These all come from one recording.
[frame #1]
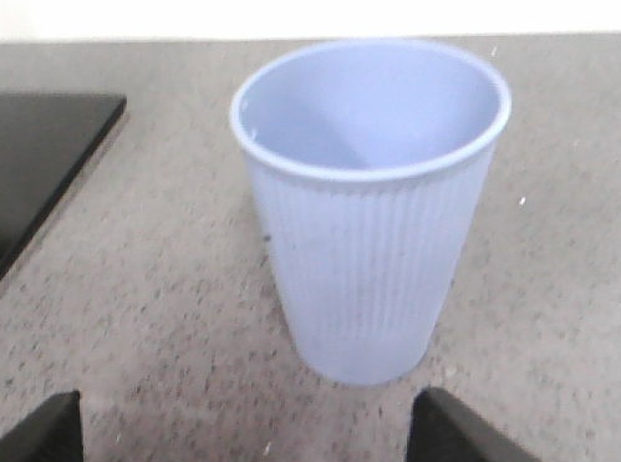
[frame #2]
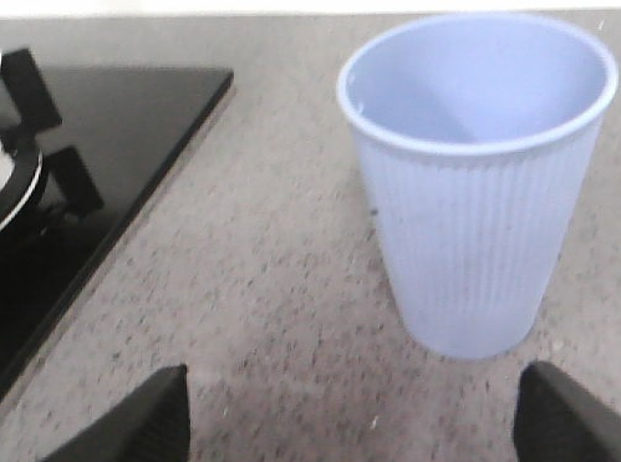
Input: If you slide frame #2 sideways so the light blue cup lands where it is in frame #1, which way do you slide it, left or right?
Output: left
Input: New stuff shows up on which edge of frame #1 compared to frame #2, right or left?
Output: right
